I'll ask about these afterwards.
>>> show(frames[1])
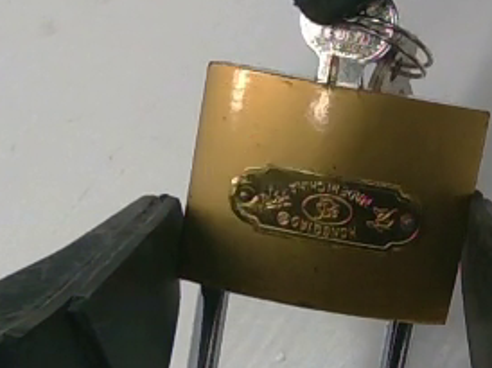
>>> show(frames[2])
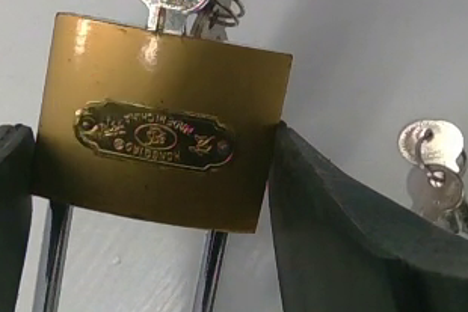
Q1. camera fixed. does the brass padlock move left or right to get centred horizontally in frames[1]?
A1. left

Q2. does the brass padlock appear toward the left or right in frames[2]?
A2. left

